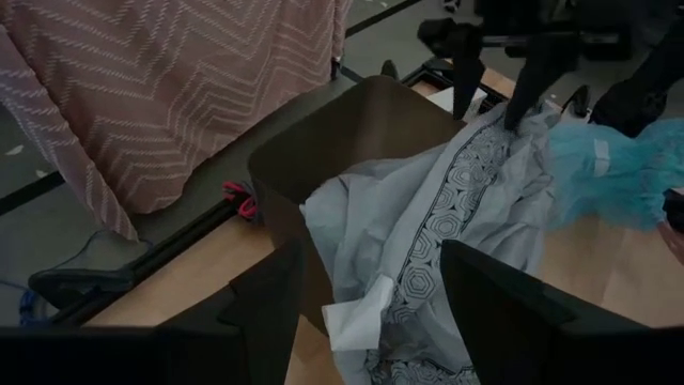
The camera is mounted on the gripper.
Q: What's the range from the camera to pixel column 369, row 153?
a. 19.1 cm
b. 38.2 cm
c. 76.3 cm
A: b
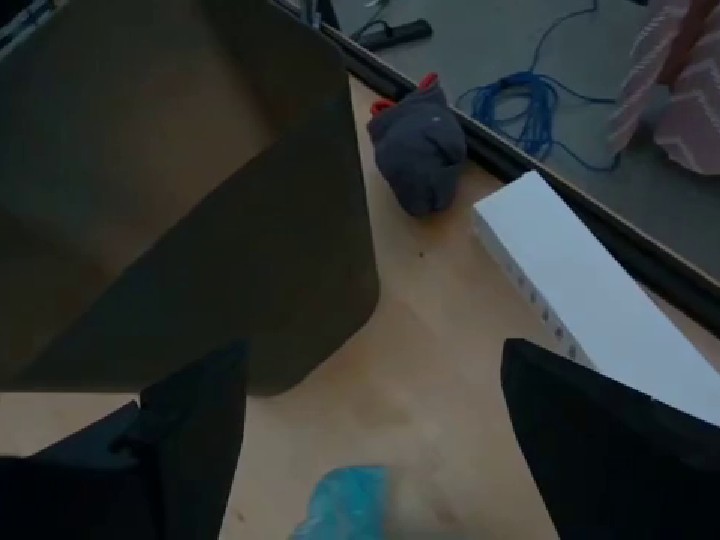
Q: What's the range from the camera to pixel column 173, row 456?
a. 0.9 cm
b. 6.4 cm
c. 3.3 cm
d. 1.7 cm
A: b
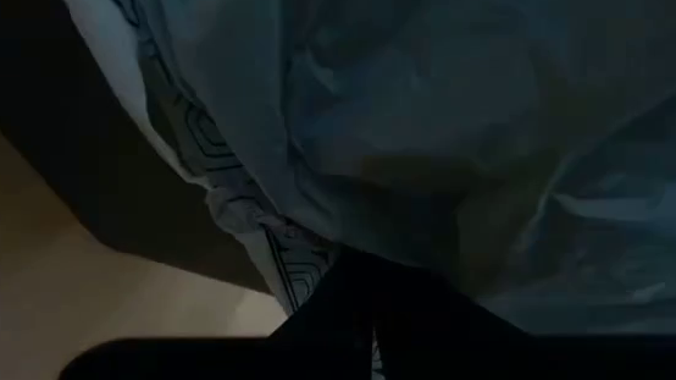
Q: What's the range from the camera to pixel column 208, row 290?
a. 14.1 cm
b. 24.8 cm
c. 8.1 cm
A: b
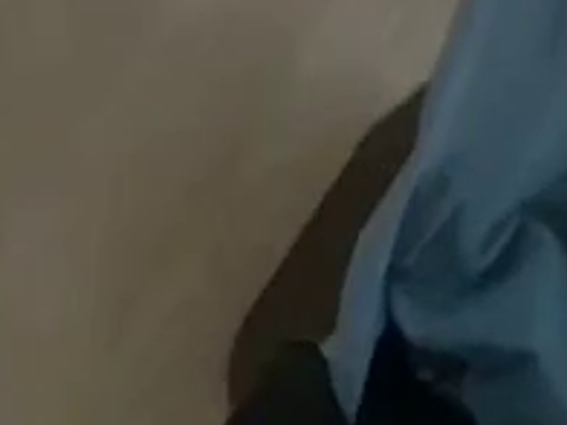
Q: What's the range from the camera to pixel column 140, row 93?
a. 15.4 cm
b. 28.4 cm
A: b
